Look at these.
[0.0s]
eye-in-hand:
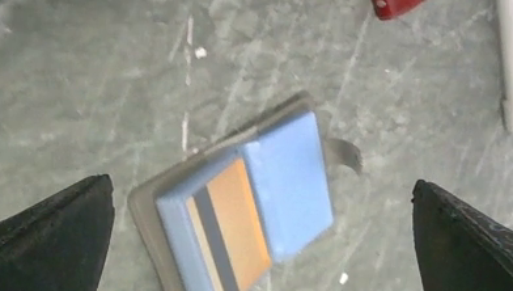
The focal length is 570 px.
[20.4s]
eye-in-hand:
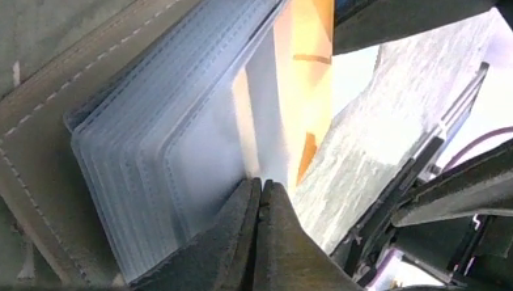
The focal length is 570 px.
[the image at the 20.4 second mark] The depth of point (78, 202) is 113 mm.
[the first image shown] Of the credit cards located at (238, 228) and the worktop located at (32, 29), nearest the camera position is the worktop.
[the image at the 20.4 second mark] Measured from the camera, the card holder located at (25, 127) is 95 mm away.
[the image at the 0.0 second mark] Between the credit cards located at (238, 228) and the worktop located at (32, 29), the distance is 172 mm.
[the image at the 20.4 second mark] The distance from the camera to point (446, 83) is 484 mm.
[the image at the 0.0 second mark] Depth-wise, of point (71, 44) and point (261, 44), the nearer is point (71, 44).
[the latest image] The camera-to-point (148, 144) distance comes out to 101 mm.
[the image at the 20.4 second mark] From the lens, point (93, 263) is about 124 mm away.
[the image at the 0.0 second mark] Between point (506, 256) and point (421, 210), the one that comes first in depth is point (506, 256).
